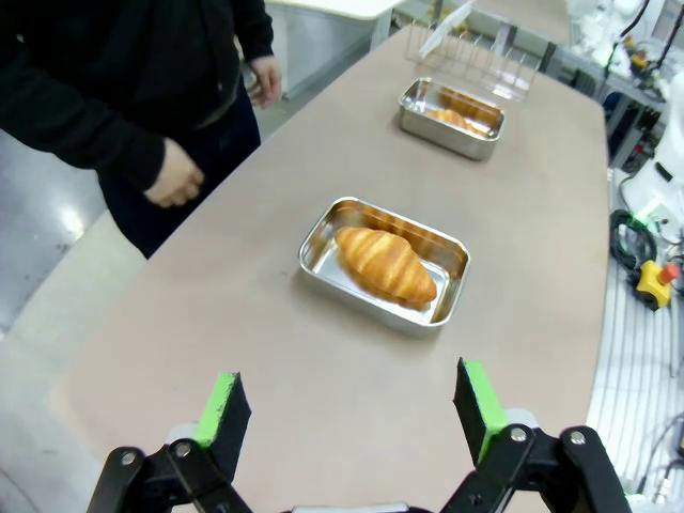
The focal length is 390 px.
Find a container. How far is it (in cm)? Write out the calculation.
Position in the image: (445, 257)
Edges: (308, 234), (458, 297)
Size in the image = √((458 − 308)² + (297 − 234)²) = 163 px
Real size ≈ 19.3 cm
Depth = focal length × real size ÷ size in the image = 390 × 19.3 ÷ 163 = 46.2 cm
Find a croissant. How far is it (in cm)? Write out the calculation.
Position in the image: (381, 255)
Edges: (344, 228), (434, 297)
Size in the image = √((434 − 344)² + (297 − 228)²) = 113 px
Real size ≈ 14.1 cm
Depth = focal length × real size ÷ size in the image = 390 × 14.1 ÷ 113 = 48.7 cm
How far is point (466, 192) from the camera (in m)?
0.58
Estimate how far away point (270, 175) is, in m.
0.57
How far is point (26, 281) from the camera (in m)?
1.41
